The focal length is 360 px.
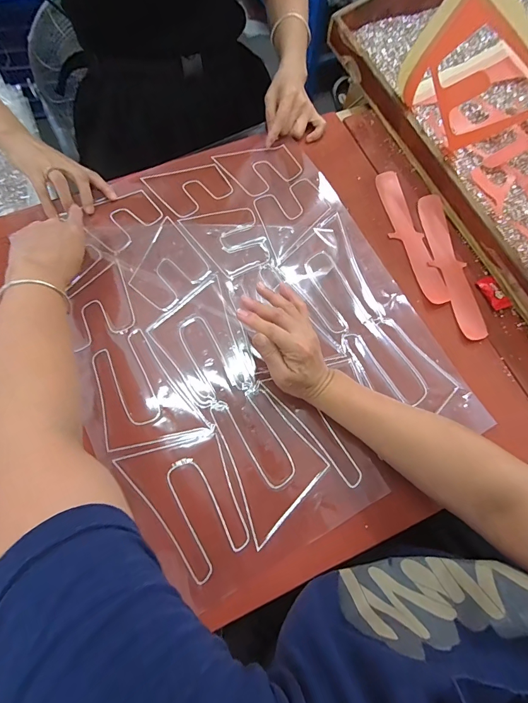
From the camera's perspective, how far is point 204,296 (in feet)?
1.579

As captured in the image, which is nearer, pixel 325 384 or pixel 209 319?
pixel 325 384

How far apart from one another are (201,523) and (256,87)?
79.3 cm

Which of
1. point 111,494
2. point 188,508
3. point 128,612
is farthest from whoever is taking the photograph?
point 188,508

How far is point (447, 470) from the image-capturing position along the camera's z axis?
0.340 m

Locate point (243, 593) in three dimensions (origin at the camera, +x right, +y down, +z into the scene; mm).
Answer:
(-22, 257, 381)

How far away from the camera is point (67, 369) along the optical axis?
296mm

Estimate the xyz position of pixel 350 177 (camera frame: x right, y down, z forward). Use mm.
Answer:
(135, -272, 553)

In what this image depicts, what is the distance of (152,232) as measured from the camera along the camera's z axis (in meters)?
0.501

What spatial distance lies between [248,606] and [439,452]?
0.831 ft

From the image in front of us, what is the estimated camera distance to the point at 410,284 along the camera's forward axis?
499 mm

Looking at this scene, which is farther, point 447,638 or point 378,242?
point 378,242

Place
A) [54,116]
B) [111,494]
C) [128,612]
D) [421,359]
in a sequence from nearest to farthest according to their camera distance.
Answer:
[128,612]
[111,494]
[421,359]
[54,116]

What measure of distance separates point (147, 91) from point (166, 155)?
107mm

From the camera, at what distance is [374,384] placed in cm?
45.6

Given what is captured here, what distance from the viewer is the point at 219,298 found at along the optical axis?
0.480 meters

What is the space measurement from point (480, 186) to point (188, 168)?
0.445 metres

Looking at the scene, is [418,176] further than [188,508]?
Yes

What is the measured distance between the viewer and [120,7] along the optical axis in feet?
1.771

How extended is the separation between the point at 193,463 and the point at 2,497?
23.2 cm

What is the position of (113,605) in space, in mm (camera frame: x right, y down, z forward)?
(-68, 114, 161)

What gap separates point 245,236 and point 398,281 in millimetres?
222

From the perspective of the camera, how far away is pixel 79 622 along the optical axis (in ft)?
0.503
